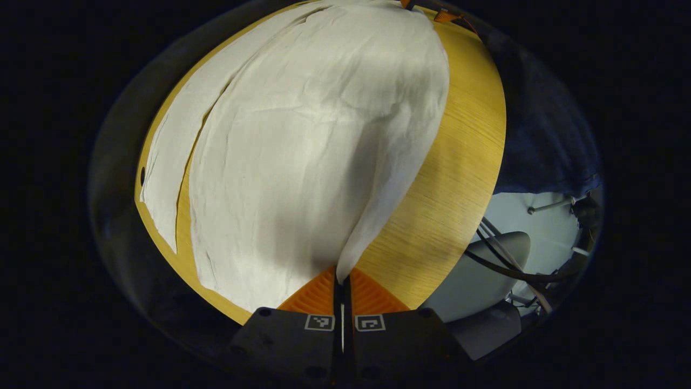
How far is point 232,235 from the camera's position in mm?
193

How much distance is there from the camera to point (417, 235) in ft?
0.50

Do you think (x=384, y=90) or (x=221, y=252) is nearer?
(x=384, y=90)

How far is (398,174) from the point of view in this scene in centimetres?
14.9

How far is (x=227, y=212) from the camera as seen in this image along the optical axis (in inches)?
7.46

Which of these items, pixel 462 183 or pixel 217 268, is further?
pixel 217 268

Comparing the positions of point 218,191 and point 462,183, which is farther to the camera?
point 218,191

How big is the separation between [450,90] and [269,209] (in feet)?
0.81

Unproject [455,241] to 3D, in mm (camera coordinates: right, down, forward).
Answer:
(112, 50, 145)

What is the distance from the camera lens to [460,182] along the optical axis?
5.45 inches

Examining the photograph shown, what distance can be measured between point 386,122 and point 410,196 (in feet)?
0.27

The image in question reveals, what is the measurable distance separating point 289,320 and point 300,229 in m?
0.12

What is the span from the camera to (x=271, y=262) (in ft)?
0.61

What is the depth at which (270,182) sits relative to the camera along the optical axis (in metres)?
0.17

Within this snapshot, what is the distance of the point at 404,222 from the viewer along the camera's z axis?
154mm

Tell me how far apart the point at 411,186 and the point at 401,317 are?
122mm

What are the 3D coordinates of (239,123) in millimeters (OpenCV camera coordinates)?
(-134, -107, 171)

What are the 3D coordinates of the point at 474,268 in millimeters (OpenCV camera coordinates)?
(407, 249, 384)

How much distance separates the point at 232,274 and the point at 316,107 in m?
0.29

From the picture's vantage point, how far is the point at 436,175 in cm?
14.3

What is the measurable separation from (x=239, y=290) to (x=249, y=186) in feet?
0.67
